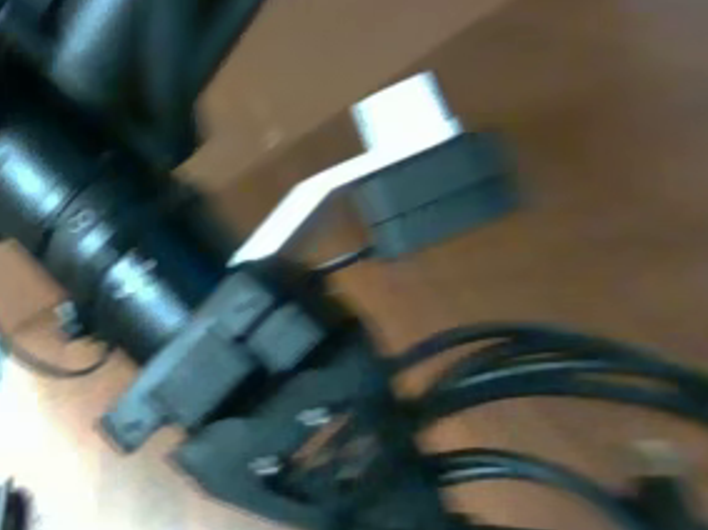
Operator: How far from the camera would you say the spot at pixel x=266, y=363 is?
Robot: 21.7 cm
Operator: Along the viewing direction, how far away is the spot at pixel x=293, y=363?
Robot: 22.9 cm
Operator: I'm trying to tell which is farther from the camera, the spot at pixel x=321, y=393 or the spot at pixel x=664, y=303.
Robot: The spot at pixel x=664, y=303
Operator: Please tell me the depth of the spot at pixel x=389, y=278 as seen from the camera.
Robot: 60.7 cm
